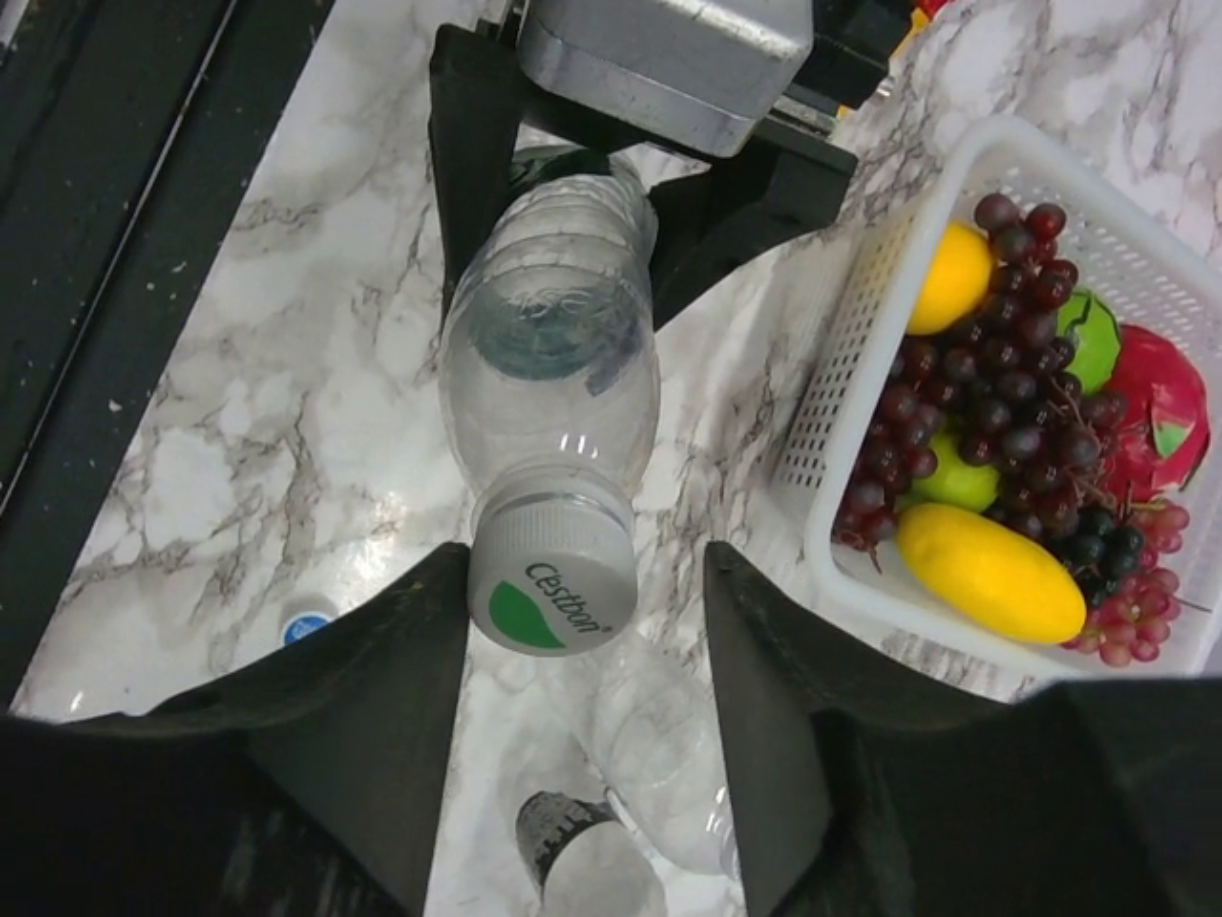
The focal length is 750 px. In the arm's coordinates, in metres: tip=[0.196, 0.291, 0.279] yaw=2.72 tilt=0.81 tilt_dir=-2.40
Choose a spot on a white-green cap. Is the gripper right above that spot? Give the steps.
White-green cap: at (554, 562)
Going straight down, the gripper lands at: (585, 561)
Error right in the picture: about -0.012 m
Error up in the picture: about 0.005 m
Picture right, in the arm's axes = (cos(yaw), sin(yaw)) = (cos(2.72), sin(2.72)) = (-0.912, 0.409)
Picture up, in the arm's axes = (-sin(yaw), cos(yaw)) = (-0.409, -0.912)
Move = error right * picture right + error up * picture up = -0.012 * (-0.912, 0.409) + 0.005 * (-0.409, -0.912) = (0.009, -0.009) m
New position = tip + move = (0.196, 0.291) + (0.009, -0.009) = (0.205, 0.282) m
Length of the move = sqrt(0.009^2 + (-0.009)^2) = 0.013 m
Lined up (within 0.02 m)? 0.013 < 0.02, so yes
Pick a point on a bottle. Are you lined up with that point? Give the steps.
Bottle: at (548, 358)
Going straight down, the gripper lands at: (585, 561)
Error right in the picture: about 0.000 m
Error up in the picture: about 0.039 m
Picture right, in the arm's axes = (cos(yaw), sin(yaw)) = (cos(2.72), sin(2.72)) = (-0.912, 0.409)
Picture up, in the arm's axes = (-sin(yaw), cos(yaw)) = (-0.409, -0.912)
Move = error right * picture right + error up * picture up = 0.000 * (-0.912, 0.409) + 0.039 * (-0.409, -0.912) = (-0.016, -0.036) m
New position = tip + move = (0.196, 0.291) + (-0.016, -0.036) = (0.180, 0.255) m
Length of the move = sqrt((-0.016)^2 + (-0.036)^2) = 0.039 m
Lined up (within 0.02 m)? 0.039 >= 0.02, so no
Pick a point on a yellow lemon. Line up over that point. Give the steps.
Yellow lemon: at (982, 568)
Going straight down, the gripper lands at: (585, 561)
Error right in the picture: about 0.289 m
Error up in the picture: about -0.079 m
Picture right, in the arm's axes = (cos(yaw), sin(yaw)) = (cos(2.72), sin(2.72)) = (-0.912, 0.409)
Picture up, in the arm's axes = (-sin(yaw), cos(yaw)) = (-0.409, -0.912)
Move = error right * picture right + error up * picture up = 0.289 * (-0.912, 0.409) + (-0.079) * (-0.409, -0.912) = (-0.231, 0.190) m
New position = tip + move = (0.196, 0.291) + (-0.231, 0.190) = (-0.035, 0.481) m
Length of the move = sqrt((-0.231)^2 + 0.190^2) = 0.299 m
Already lined up (within 0.02 m)? 0.299 >= 0.02, so no
